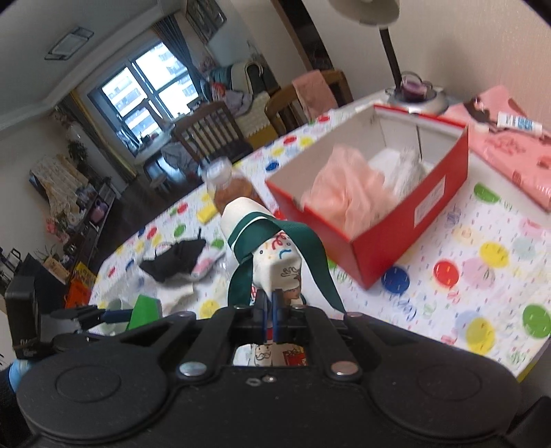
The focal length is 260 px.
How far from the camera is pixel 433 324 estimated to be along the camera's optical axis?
0.240 m

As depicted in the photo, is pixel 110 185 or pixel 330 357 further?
pixel 110 185

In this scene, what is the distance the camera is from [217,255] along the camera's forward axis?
0.478 meters

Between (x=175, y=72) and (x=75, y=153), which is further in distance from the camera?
(x=175, y=72)

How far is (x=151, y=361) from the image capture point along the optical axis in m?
0.055

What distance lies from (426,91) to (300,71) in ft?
5.578

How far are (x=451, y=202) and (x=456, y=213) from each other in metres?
0.025

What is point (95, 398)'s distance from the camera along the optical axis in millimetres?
37

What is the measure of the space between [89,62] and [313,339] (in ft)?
15.630

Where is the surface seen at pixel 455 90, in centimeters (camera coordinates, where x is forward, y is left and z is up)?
(50.7, -52.6, 41.4)

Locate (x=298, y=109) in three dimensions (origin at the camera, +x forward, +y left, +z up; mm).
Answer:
(1089, -122, 578)

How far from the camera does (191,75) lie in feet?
12.445

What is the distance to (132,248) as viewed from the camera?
0.716 m

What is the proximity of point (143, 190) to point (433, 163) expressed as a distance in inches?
155.43

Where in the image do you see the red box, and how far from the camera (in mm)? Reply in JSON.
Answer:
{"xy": [406, 221], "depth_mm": 274}

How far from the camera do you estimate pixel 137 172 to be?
14.095ft

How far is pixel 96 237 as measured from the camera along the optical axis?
289.5 centimetres

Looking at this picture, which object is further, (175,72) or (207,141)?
(175,72)
